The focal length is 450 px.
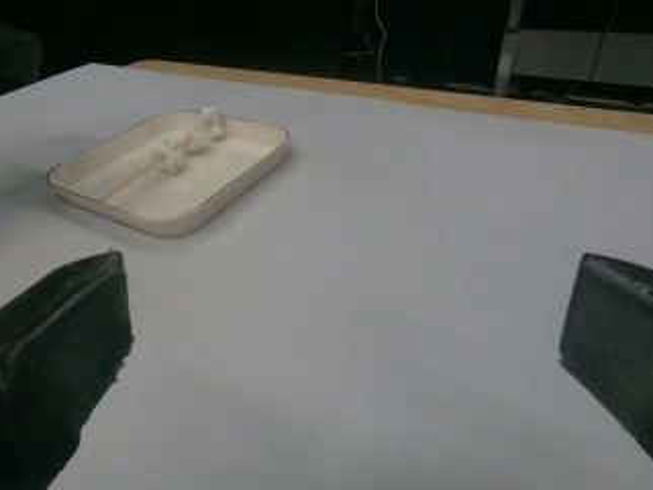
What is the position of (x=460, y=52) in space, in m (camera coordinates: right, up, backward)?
(0.496, 0.720, -1.683)

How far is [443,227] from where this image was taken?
276 mm

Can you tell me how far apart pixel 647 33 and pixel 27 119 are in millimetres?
1646

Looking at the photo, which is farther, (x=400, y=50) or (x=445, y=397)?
(x=400, y=50)

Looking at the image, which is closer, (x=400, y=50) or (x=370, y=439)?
(x=370, y=439)

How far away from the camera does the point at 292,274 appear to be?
0.817ft

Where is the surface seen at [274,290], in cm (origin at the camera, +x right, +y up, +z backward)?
(-2.9, -2.5, -24.0)

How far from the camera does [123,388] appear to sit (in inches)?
7.60

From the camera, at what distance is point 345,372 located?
19.7 centimetres

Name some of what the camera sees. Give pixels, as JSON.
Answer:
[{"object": "white rectangular tray", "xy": [245, 170]}]

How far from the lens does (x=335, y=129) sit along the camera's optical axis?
39.9 centimetres

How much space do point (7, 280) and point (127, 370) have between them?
120 mm

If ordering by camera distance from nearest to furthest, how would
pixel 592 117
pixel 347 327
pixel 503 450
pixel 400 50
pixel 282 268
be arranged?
pixel 503 450 < pixel 347 327 < pixel 282 268 < pixel 592 117 < pixel 400 50

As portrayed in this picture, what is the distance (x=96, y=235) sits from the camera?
288 mm

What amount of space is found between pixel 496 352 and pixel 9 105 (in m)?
0.602

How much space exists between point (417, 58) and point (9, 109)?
5.223ft

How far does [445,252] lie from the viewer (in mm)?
259

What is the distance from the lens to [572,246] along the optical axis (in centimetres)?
25.7
